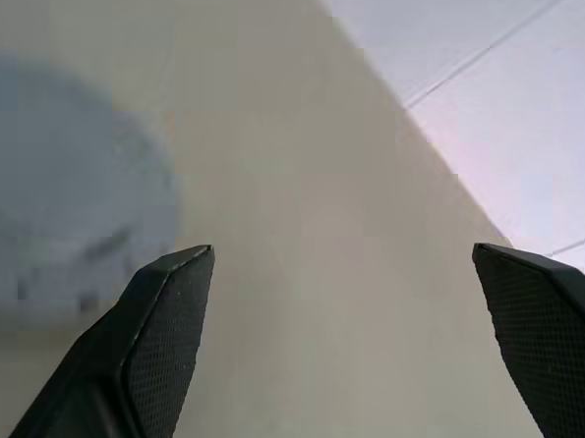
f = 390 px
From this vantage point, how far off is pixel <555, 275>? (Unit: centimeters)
It's 6.9cm away.
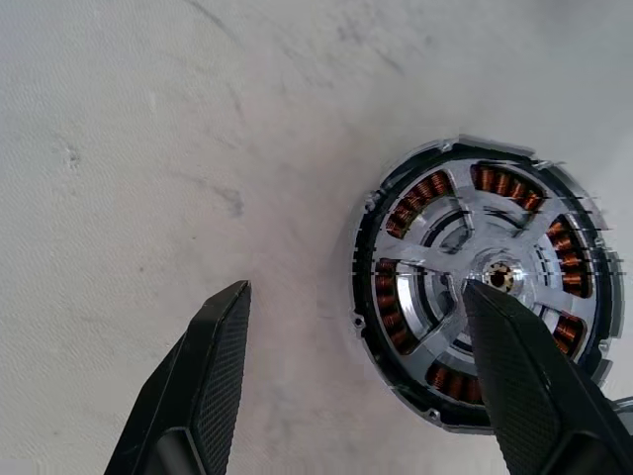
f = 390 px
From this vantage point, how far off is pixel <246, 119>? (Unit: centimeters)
It's 12.7cm away.
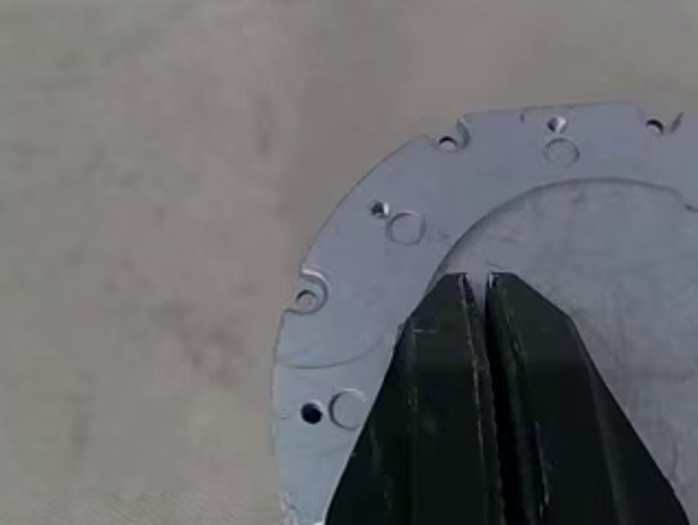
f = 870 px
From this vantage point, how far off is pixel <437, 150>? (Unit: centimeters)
It's 11.5cm away.
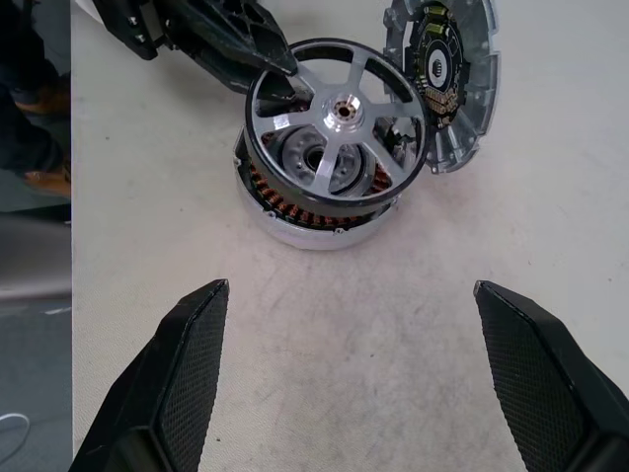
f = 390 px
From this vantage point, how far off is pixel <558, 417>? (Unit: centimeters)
It's 6.9cm away.
